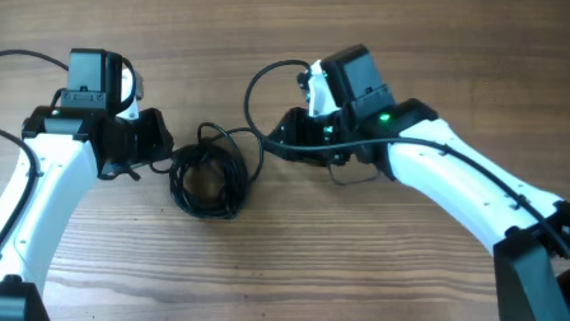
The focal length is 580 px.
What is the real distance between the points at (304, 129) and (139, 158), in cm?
21.9
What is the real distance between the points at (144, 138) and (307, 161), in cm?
21.4
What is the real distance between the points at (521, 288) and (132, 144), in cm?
47.1
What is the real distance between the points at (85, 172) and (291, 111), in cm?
29.0
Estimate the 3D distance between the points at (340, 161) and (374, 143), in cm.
17.3
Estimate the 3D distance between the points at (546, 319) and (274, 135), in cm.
45.5
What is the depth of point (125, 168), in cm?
77.0
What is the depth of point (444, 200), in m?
0.549
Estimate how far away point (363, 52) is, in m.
0.653
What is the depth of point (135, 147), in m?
0.728
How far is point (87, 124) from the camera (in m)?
0.576
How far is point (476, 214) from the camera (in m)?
0.497
